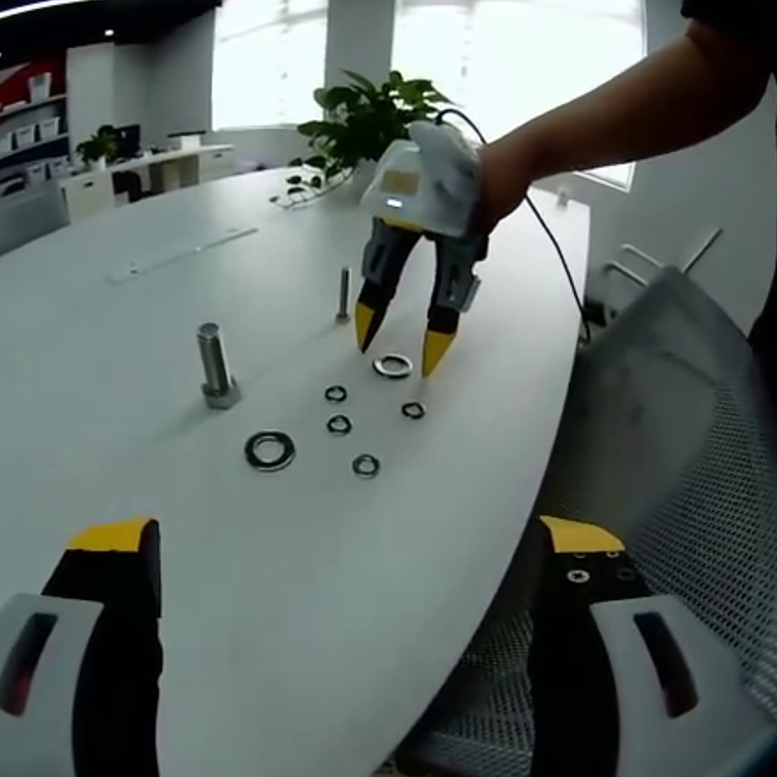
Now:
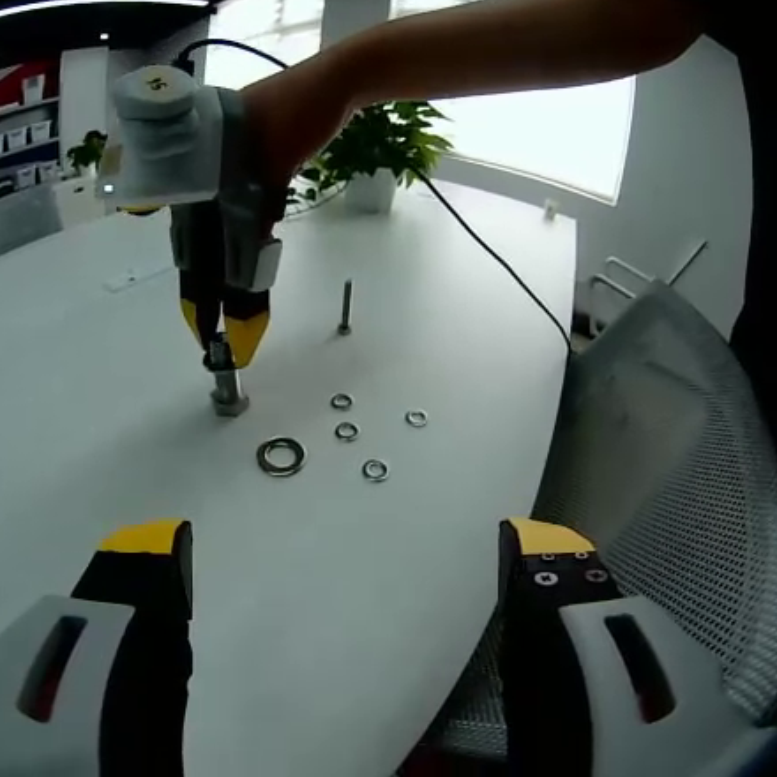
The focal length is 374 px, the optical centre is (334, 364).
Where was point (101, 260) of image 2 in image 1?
[104, 254]
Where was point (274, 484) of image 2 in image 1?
[262, 479]
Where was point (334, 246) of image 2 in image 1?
[335, 233]
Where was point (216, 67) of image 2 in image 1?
[224, 59]
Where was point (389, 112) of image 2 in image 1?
[394, 97]
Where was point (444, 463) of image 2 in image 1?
[440, 458]
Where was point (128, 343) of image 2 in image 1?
[125, 336]
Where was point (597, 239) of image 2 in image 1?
[610, 226]
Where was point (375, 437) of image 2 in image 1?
[369, 430]
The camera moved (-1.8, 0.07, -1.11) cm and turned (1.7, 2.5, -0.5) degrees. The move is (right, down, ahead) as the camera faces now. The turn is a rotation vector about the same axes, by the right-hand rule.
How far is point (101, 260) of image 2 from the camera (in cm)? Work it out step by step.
In image 1: (104, 254)
Lens distortion: too large to triangulate
Estimated depth ≈ 58.1 cm
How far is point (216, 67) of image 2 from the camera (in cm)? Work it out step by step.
In image 1: (224, 59)
Lens distortion: too large to triangulate
Estimated depth ≈ 290.3 cm
